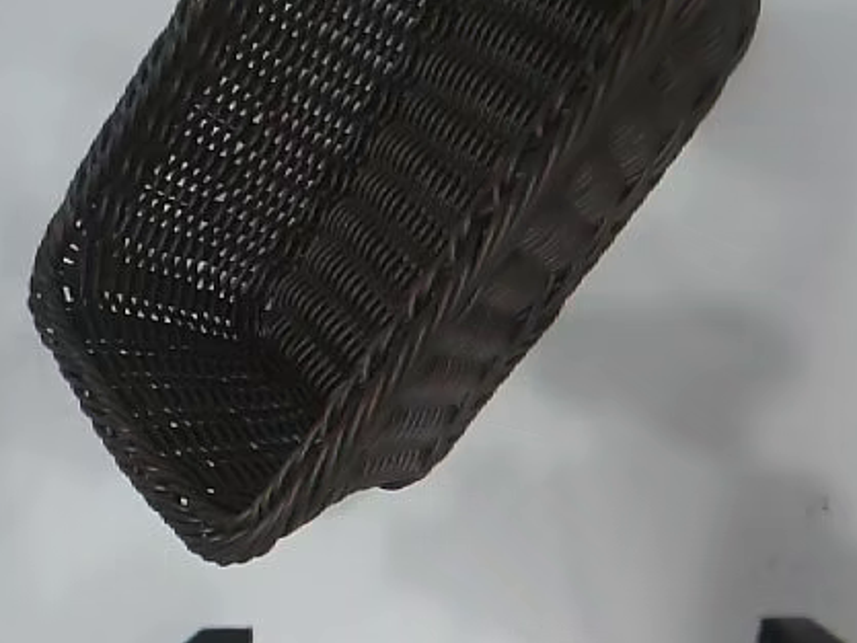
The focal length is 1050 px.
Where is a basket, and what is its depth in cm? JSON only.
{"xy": [350, 185], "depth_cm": 43.9}
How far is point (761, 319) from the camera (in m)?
0.34
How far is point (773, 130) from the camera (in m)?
0.36
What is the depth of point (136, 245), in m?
0.42
